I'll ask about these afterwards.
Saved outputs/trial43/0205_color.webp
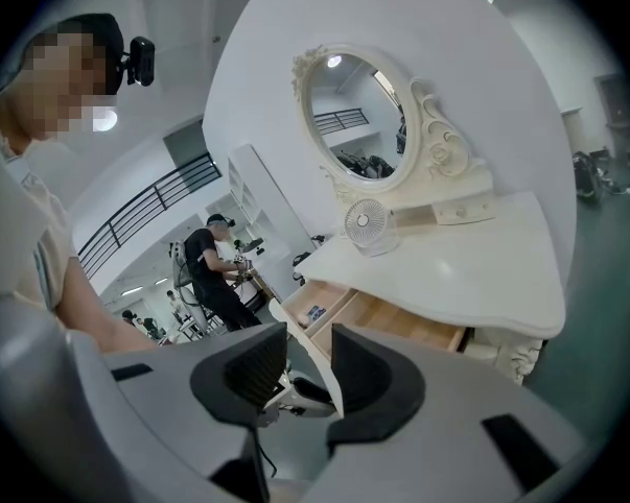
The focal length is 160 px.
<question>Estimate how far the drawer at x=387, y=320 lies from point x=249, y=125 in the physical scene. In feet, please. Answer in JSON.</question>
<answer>{"result_ft": 5.8}</answer>
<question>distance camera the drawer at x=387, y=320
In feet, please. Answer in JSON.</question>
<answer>{"result_ft": 1.4}</answer>
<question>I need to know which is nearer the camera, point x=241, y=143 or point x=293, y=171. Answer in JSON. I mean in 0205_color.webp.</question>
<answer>{"result": "point x=293, y=171"}</answer>
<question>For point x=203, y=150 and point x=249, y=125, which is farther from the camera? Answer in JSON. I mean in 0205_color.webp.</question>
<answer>{"result": "point x=203, y=150"}</answer>
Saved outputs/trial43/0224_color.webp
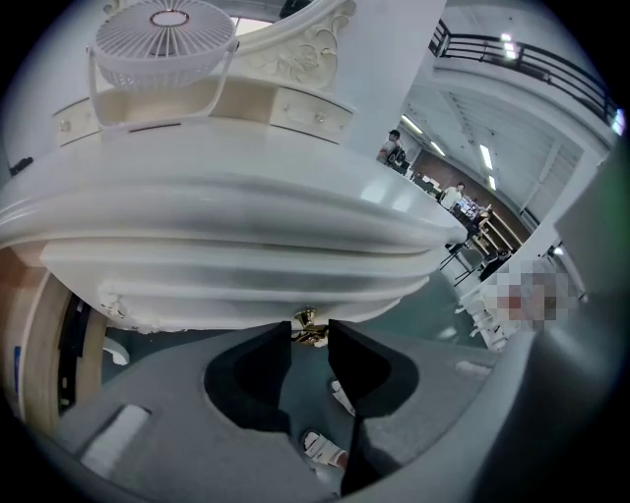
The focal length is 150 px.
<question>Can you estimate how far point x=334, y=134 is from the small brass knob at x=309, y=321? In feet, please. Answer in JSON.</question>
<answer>{"result_ft": 1.2}</answer>
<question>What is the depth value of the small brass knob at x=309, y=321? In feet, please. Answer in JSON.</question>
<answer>{"result_ft": 0.3}</answer>
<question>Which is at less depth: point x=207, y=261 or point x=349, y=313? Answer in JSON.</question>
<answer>{"result": "point x=207, y=261"}</answer>
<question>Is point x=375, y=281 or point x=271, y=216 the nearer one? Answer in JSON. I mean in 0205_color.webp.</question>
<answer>{"result": "point x=375, y=281"}</answer>
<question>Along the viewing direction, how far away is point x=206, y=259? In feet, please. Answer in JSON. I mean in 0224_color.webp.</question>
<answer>{"result_ft": 0.2}</answer>
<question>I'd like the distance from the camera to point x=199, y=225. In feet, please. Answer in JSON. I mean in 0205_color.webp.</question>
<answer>{"result_ft": 11.0}</answer>
